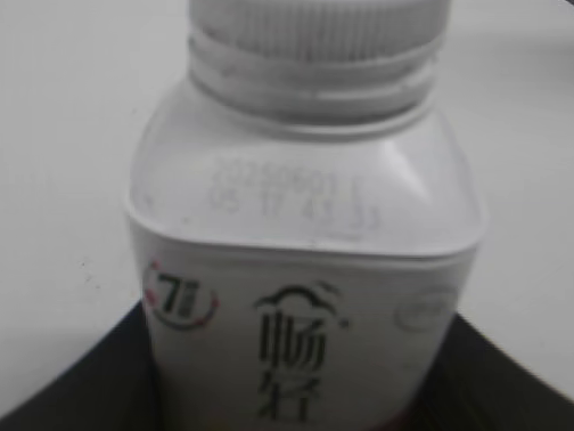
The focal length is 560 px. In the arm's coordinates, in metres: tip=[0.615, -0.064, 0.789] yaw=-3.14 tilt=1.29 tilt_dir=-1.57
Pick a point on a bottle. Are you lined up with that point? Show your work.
Bottle: pixel (259, 332)
Spot straight below the gripper: (285, 426)
Gap right in the image ≈ -0.005 m
Gap up in the image ≈ -0.030 m, ignoring height (the point only appears above the landing spot because of the viewpoint)
Image right, in the arm's axes = (cos(yaw), sin(yaw)) = (cos(-3.14), sin(-3.14)) = (-1.000, -0.002)
Image up, in the arm's axes = (-sin(yaw), cos(yaw)) = (0.002, -1.000)
Move = gap right × image right + gap up × image up = -0.005 × (-1.000, -0.002) + (-0.030) × (0.002, -1.000) = (0.005, 0.030) m
Goal = tip + move = (0.615, -0.064) + (0.005, 0.030) = (0.620, -0.034) m
Length of the move = √(0.005² + 0.030²) = 0.030 m
Lined up (within 0.02 m)? 0.030 ≥ 0.02, so no
